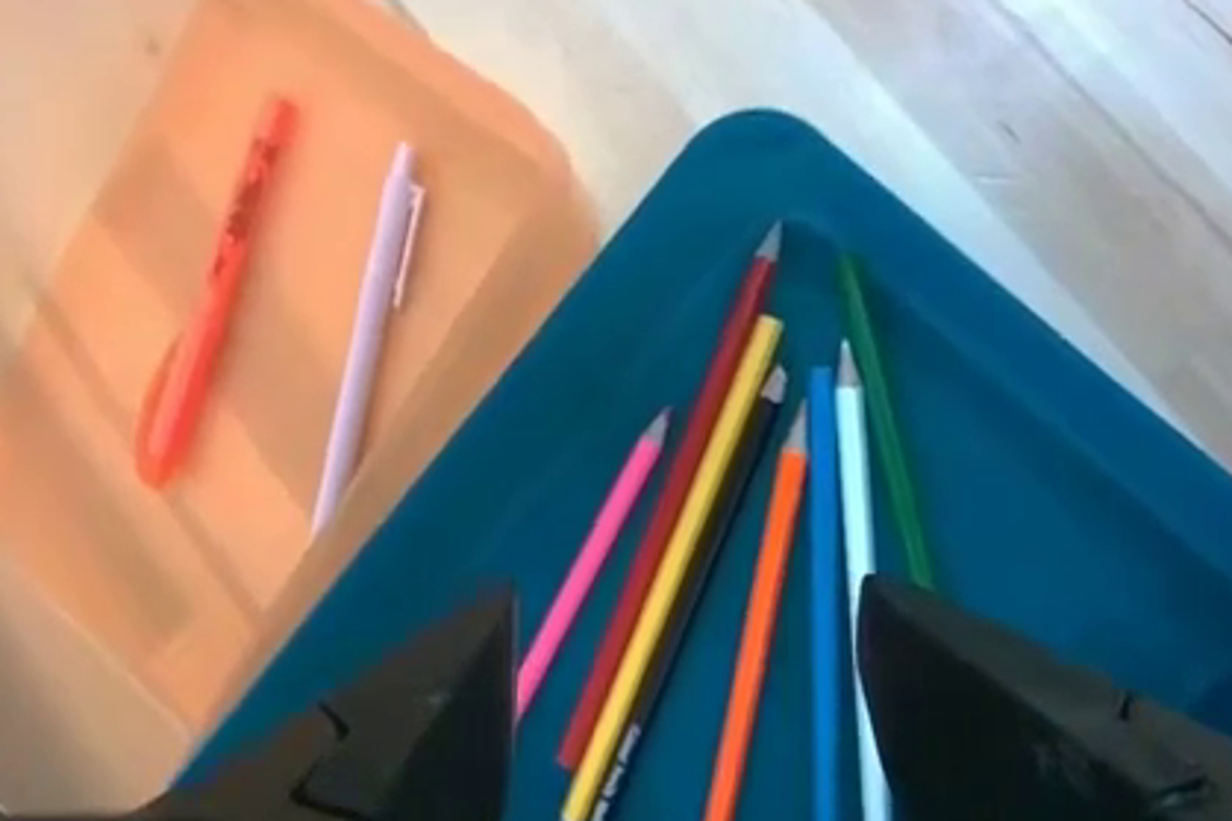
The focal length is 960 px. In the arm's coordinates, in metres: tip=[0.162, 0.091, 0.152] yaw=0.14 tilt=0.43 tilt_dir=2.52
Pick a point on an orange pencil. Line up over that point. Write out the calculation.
Orange pencil: pixel (774, 554)
Going straight down, the gripper lands at: (815, 477)
Error right in the picture ≈ -0.010 m
Error up in the picture ≈ -0.022 m
Picture right, in the arm's axes = (cos(yaw), sin(yaw)) = (cos(0.14), sin(0.14)) = (0.990, 0.140)
Picture up, in the arm's axes = (-sin(yaw), cos(yaw)) = (-0.140, 0.990)
Move = error right × picture right + error up × picture up = -0.010 × (0.990, 0.140) + (-0.022) × (-0.140, 0.990) = (-0.007, -0.023) m
Goal = tip + move = (0.162, 0.091) + (-0.007, -0.023) = (0.155, 0.068) m
Distance to move = √((-0.007)² + (-0.023)²) = 0.024 m
Lined up to begin with (within 0.02 m)? 0.024 ≥ 0.02, so no
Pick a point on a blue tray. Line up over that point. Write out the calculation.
Blue tray: pixel (1112, 548)
Going straight down, the gripper lands at: (815, 477)
Error right in the picture ≈ 0.076 m
Error up in the picture ≈ -0.017 m
Picture right, in the arm's axes = (cos(yaw), sin(yaw)) = (cos(0.14), sin(0.14)) = (0.990, 0.140)
Picture up, in the arm's axes = (-sin(yaw), cos(yaw)) = (-0.140, 0.990)
Move = error right × picture right + error up × picture up = 0.076 × (0.990, 0.140) + (-0.017) × (-0.140, 0.990) = (0.078, -0.006) m
Goal = tip + move = (0.162, 0.091) + (0.078, -0.006) = (0.240, 0.085) m
Distance to move = √(0.078² + (-0.006)²) = 0.078 m
Lined up to begin with (within 0.02 m)? 0.078 ≥ 0.02, so no
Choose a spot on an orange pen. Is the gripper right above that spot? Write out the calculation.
Orange pen: pixel (177, 384)
Going straight down, the gripper lands at: (815, 477)
Error right in the picture ≈ -0.216 m
Error up in the picture ≈ 0.024 m
Picture right, in the arm's axes = (cos(yaw), sin(yaw)) = (cos(0.14), sin(0.14)) = (0.990, 0.140)
Picture up, in the arm's axes = (-sin(yaw), cos(yaw)) = (-0.140, 0.990)
Move = error right × picture right + error up × picture up = -0.216 × (0.990, 0.140) + 0.024 × (-0.140, 0.990) = (-0.217, -0.006) m
Goal = tip + move = (0.162, 0.091) + (-0.217, -0.006) = (-0.055, 0.085) m
Distance to move = √((-0.217)² + (-0.006)²) = 0.217 m
Lined up (within 0.02 m)? 0.217 ≥ 0.02, so no
